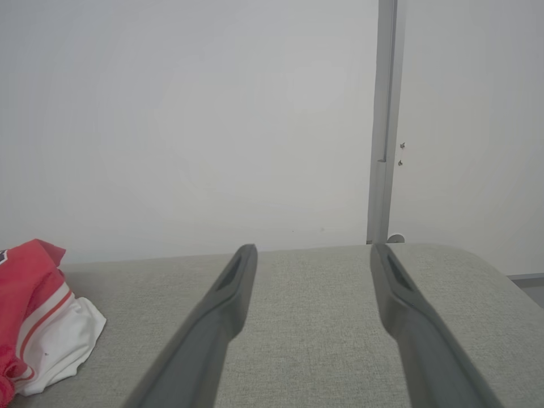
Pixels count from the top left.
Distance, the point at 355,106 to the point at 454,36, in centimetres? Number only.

23.6

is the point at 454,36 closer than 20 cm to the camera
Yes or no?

no

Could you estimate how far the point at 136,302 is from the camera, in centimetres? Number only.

35.9

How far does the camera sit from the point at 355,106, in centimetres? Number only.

48.9

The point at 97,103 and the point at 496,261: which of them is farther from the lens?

point at 496,261

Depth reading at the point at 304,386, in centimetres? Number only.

23.5

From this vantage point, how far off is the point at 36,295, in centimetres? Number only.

28.5

